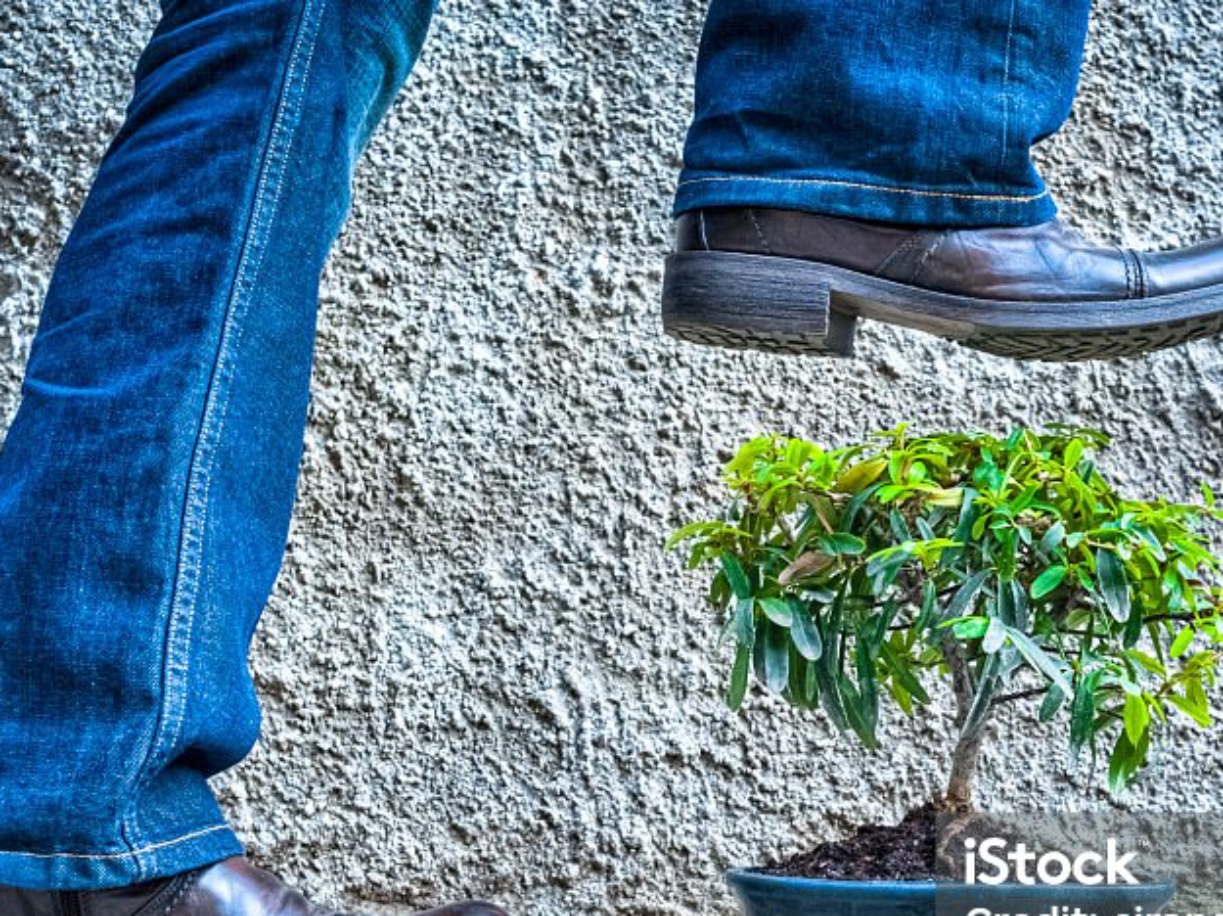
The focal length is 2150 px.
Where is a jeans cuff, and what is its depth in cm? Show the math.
Pixel: (865, 200)
Edges: (679, 188), (1053, 214)
Span in pixels = √((1053 - 679)² + (214 - 188)²) = 375 px
Real span ≈ 17.3 cm
Distance from the camera = focal length · real span / span in pixels = 2150 · 17.3 / 375 = 99.2 cm
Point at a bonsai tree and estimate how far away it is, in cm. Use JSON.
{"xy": [971, 590], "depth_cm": 103.0}
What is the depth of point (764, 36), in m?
0.991
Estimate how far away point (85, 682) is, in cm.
89.3
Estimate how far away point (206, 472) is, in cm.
91.0
